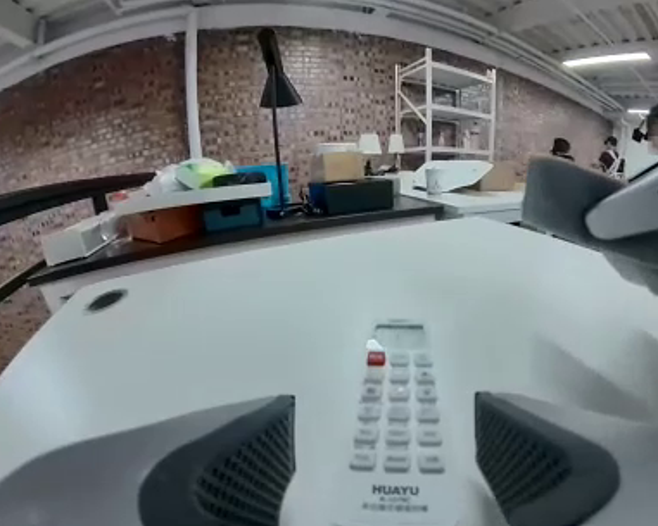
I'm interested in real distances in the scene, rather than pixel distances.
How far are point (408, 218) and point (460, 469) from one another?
0.68 meters

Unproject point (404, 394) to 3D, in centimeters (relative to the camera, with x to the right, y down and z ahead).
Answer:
(4.2, 7.6, 13.5)

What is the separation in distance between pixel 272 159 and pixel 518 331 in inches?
102.65

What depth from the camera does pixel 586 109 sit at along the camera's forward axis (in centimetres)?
299.4

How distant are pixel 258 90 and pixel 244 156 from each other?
62.8 centimetres

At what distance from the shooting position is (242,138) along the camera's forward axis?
231.4cm

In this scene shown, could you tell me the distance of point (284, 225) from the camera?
0.63 m

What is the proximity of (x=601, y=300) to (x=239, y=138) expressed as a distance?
2.69 meters

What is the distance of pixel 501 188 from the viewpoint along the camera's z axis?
3.132 ft

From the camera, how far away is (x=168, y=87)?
6.479 feet

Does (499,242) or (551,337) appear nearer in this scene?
(551,337)

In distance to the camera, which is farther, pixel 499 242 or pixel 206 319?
pixel 499 242

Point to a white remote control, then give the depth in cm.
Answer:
(398, 419), 12.0 cm

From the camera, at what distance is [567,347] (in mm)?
137

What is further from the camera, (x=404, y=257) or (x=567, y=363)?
(x=404, y=257)

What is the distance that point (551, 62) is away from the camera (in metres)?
2.18

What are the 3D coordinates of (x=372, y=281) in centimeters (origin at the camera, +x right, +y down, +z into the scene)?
(4.6, 2.1, 27.7)

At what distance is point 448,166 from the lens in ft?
3.45
